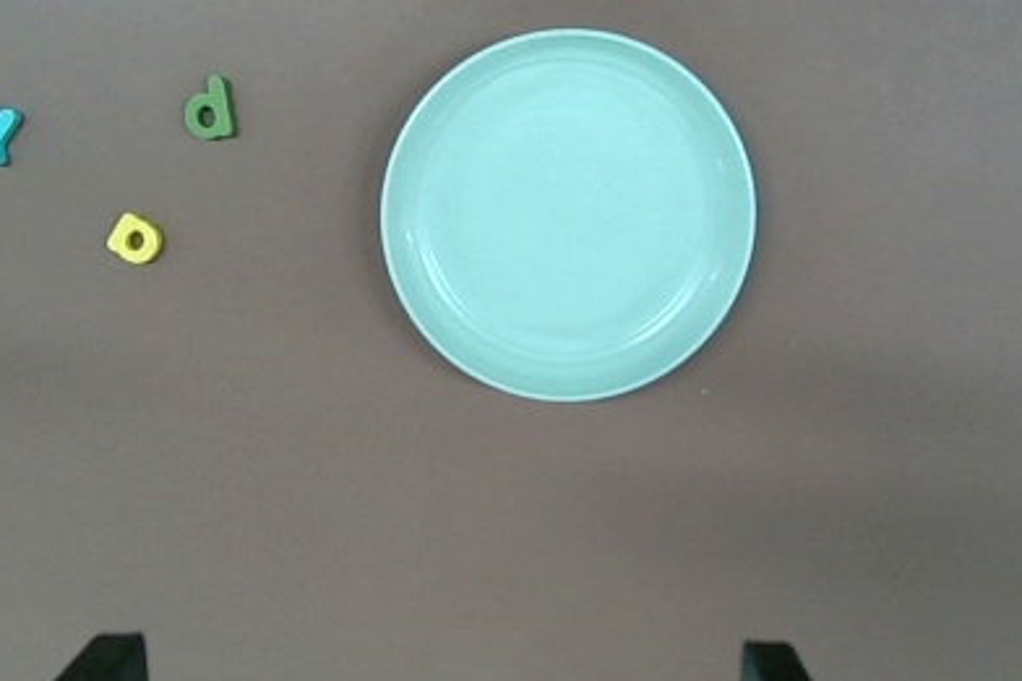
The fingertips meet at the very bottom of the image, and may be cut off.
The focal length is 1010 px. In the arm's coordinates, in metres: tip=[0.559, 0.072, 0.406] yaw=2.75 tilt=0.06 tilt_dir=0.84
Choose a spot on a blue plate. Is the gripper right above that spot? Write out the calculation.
Blue plate: at (569, 207)
Going straight down, the gripper lands at: (508, 276)
Gap right in the image ≈ 0.034 m
Gap up in the image ≈ 0.038 m
Image right, in the arm's axes = (cos(yaw), sin(yaw)) = (cos(2.75), sin(2.75)) = (-0.924, 0.382)
Image up, in the arm's axes = (-sin(yaw), cos(yaw)) = (-0.382, -0.924)
Move = gap right · image right + gap up · image up = 0.034 · (-0.924, 0.382) + 0.038 · (-0.382, -0.924) = (-0.046, -0.022) m
Target = tip + move = (0.559, 0.072) + (-0.046, -0.022) = (0.513, 0.050) m
Length of the move = √((-0.046)² + (-0.022)²) = 0.051 m
Lined up (within 0.02 m)? 0.051 ≥ 0.02, so no
